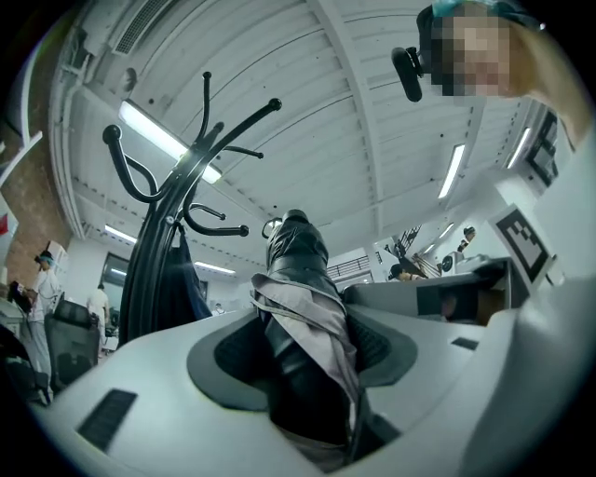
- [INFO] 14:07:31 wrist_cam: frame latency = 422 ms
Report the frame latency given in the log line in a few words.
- 422 ms
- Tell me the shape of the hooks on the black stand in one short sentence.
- The hooks are curved arms with rounded tips.
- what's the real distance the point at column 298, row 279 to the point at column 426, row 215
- 14.6 ft
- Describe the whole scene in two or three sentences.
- A fisheye view looks up from a white surface into a bright indoor workspace with a pale ceiling and strip lights. A black stand with curved hooks rises on the left, and a dark wrapped object stands in the middle. Several people are around the room, including one at the top right whose face is pixelated.
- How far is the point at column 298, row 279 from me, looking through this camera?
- 0.3 ft
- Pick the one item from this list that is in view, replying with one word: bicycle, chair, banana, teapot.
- Chair
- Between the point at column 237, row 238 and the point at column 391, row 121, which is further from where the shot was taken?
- the point at column 237, row 238
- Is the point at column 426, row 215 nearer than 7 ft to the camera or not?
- nope
